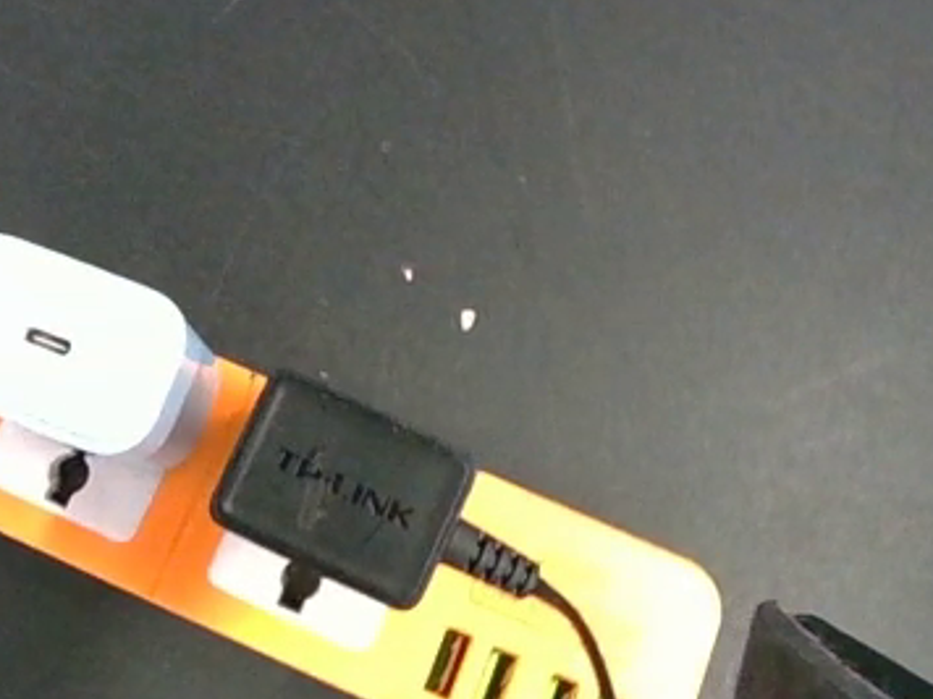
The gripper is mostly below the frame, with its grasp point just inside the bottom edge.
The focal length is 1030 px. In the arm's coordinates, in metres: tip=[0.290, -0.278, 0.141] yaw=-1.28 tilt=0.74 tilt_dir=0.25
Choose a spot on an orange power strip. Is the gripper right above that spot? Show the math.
Orange power strip: pixel (478, 666)
Where the gripper would land: (310, 649)
Error right in the image ~ 0.032 m
Error up in the image ~ -0.002 m
Image right, in the arm's axes = (cos(yaw), sin(yaw)) = (cos(-1.28), sin(-1.28)) = (0.287, -0.958)
Image up, in the arm's axes = (-sin(yaw), cos(yaw)) = (0.958, 0.287)
Move = error right * image right + error up * image up = 0.032 * (0.287, -0.958) + (-0.002) * (0.958, 0.287) = (0.007, -0.031) m
Goal = tip + move = (0.290, -0.278) + (0.007, -0.031) = (0.297, -0.309) m
Length of the move = sqrt(0.007**2 + (-0.031)**2) = 0.032 m
Lined up (within 0.02 m)? 0.032 >= 0.02, so no
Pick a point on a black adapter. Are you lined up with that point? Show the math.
Black adapter: pixel (336, 488)
Where the gripper would land: (310, 649)
Error right in the image ~ 0.003 m
Error up in the image ~ 0.024 m
Image right, in the arm's axes = (cos(yaw), sin(yaw)) = (cos(-1.28), sin(-1.28)) = (0.287, -0.958)
Image up, in the arm's axes = (-sin(yaw), cos(yaw)) = (0.958, 0.287)
Move = error right * image right + error up * image up = 0.003 * (0.287, -0.958) + 0.024 * (0.958, 0.287) = (0.024, 0.004) m
Goal = tip + move = (0.290, -0.278) + (0.024, 0.004) = (0.314, -0.274) m
Length of the move = sqrt(0.024**2 + 0.004**2) = 0.024 m
Lined up (within 0.02 m)? 0.024 >= 0.02, so no
